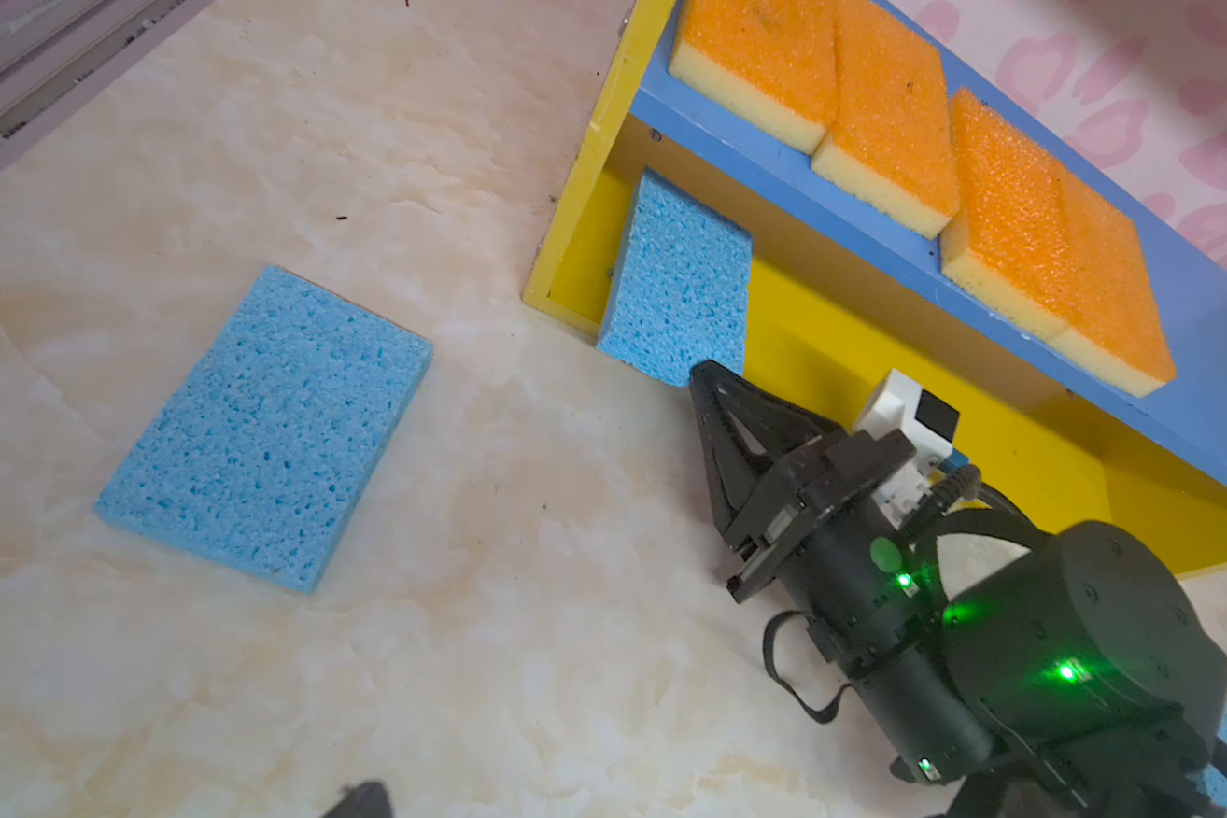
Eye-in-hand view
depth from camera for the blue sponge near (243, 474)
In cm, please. Looking through the camera, the blue sponge near (243, 474) is about 24.8 cm away.
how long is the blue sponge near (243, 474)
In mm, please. Measured along its longest side, the blue sponge near (243, 474) is about 119 mm.
